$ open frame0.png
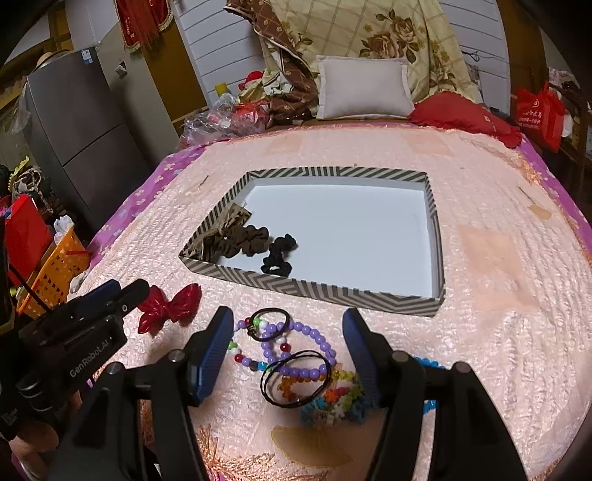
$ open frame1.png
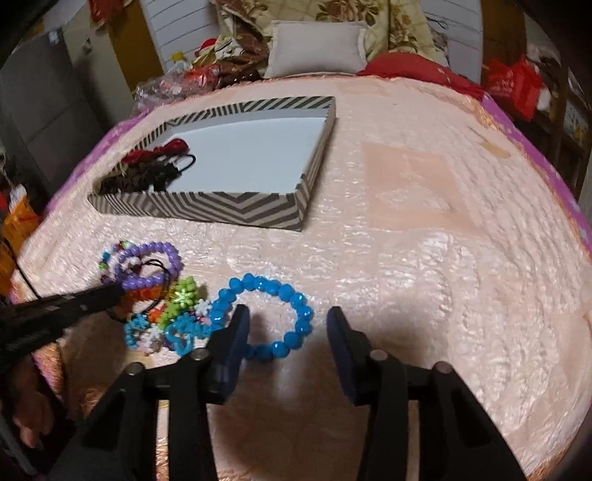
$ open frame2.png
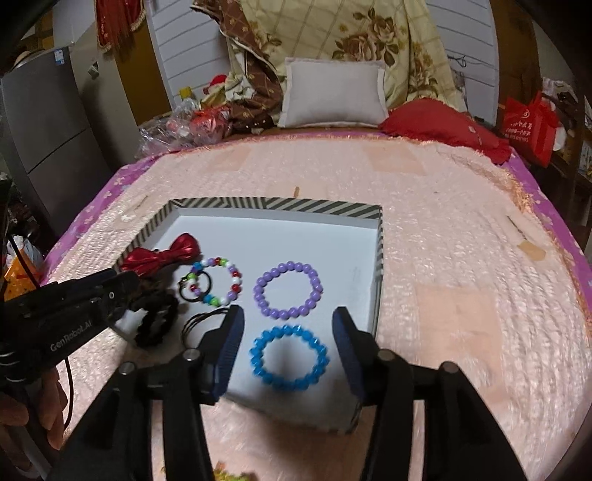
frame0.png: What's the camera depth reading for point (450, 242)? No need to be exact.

9in.

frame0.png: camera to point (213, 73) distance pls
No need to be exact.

37in.

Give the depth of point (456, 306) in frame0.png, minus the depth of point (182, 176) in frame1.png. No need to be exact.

-3in.

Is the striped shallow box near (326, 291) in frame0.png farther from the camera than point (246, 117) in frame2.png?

No.

